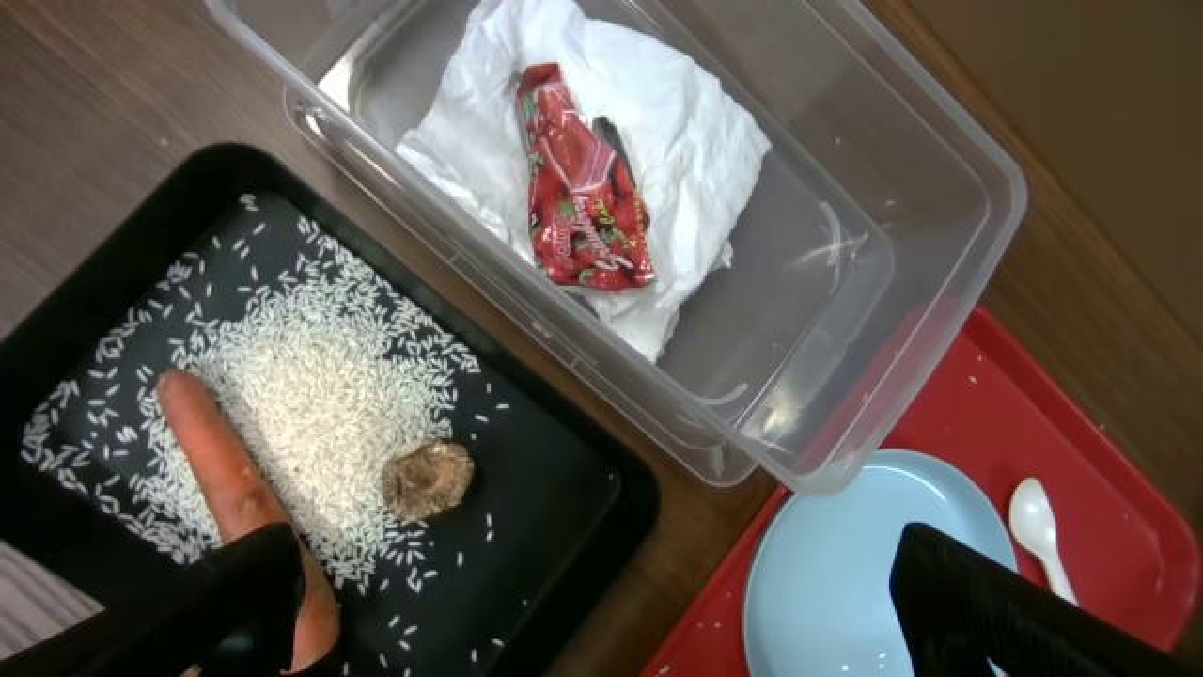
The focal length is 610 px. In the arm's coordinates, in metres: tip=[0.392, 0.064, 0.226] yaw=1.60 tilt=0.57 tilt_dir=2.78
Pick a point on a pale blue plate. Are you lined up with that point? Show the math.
Pale blue plate: pixel (820, 621)
Going straight down, the gripper lands at: (497, 429)
Error right in the picture ≈ 0.191 m
Error up in the picture ≈ -0.116 m
Picture right, in the arm's axes = (cos(yaw), sin(yaw)) = (cos(1.60), sin(1.60)) = (-0.029, 1.000)
Picture up, in the arm's axes = (-sin(yaw), cos(yaw)) = (-1.000, -0.029)
Move = error right × picture right + error up × picture up = 0.191 × (-0.029, 1.000) + (-0.116) × (-1.000, -0.029) = (0.110, 0.194) m
New position = tip + move = (0.392, 0.064) + (0.110, 0.194) = (0.502, 0.258) m
Length of the move = √(0.110² + 0.194²) = 0.223 m
Lined up (within 0.02 m)? 0.223 ≥ 0.02, so no
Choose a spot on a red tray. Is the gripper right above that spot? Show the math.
Red tray: pixel (991, 416)
Going straight down, the gripper lands at: (497, 429)
Error right in the picture ≈ 0.318 m
Error up in the picture ≈ 0.004 m
Picture right, in the arm's axes = (cos(yaw), sin(yaw)) = (cos(1.60), sin(1.60)) = (-0.029, 1.000)
Picture up, in the arm's axes = (-sin(yaw), cos(yaw)) = (-1.000, -0.029)
Move = error right × picture right + error up × picture up = 0.318 × (-0.029, 1.000) + 0.004 × (-1.000, -0.029) = (-0.013, 0.318) m
New position = tip + move = (0.392, 0.064) + (-0.013, 0.318) = (0.379, 0.382) m
Length of the move = √((-0.013)² + 0.318²) = 0.318 m
Lined up (within 0.02 m)? 0.318 ≥ 0.02, so no
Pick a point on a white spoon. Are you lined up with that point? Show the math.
White spoon: pixel (1034, 523)
Going straight down, the gripper lands at: (497, 429)
Error right in the picture ≈ 0.341 m
Error up in the picture ≈ -0.064 m
Picture right, in the arm's axes = (cos(yaw), sin(yaw)) = (cos(1.60), sin(1.60)) = (-0.029, 1.000)
Picture up, in the arm's axes = (-sin(yaw), cos(yaw)) = (-1.000, -0.029)
Move = error right × picture right + error up × picture up = 0.341 × (-0.029, 1.000) + (-0.064) × (-1.000, -0.029) = (0.054, 0.343) m
New position = tip + move = (0.392, 0.064) + (0.054, 0.343) = (0.446, 0.407) m
Length of the move = √(0.054² + 0.343²) = 0.347 m
Lined up (within 0.02 m)? 0.347 ≥ 0.02, so no
